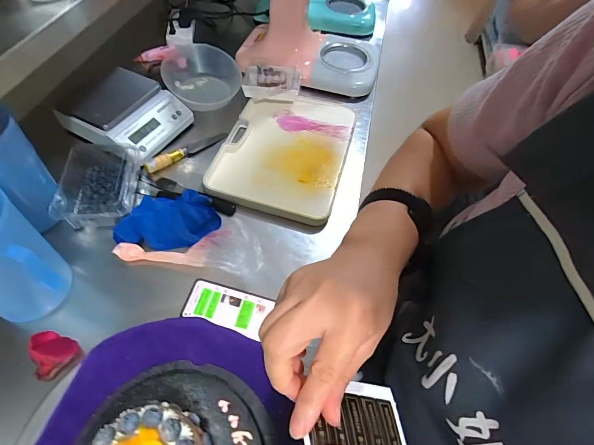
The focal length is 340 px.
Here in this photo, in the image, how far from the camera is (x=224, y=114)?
921 millimetres

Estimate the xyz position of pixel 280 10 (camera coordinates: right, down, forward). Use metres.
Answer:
(-0.048, -0.571, 0.905)

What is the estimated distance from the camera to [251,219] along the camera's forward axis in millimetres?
654

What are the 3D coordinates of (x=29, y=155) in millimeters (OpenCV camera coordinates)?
(-449, -113, 532)

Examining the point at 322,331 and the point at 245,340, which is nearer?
the point at 322,331

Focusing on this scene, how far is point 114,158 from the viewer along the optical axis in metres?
0.698

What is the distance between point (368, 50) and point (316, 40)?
15.8 centimetres

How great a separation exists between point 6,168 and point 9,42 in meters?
0.225

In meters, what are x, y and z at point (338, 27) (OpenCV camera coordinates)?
(0.131, -0.642, 1.120)

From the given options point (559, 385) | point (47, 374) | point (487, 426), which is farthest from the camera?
point (47, 374)

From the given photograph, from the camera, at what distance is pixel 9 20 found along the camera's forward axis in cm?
51.7

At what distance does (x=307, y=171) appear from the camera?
28.52 inches

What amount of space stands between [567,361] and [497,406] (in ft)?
0.164

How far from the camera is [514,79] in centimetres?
27.3

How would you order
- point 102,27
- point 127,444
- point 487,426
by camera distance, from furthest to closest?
point 102,27 → point 127,444 → point 487,426

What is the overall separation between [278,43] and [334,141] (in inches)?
14.80

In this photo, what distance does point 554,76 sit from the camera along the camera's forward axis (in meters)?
0.234

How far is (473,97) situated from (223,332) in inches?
14.46

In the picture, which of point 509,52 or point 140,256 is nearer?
point 140,256

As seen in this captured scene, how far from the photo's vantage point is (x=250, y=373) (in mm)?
379

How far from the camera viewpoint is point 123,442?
0.843 feet

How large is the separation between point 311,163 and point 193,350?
0.474m

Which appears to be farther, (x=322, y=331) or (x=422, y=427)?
(x=422, y=427)
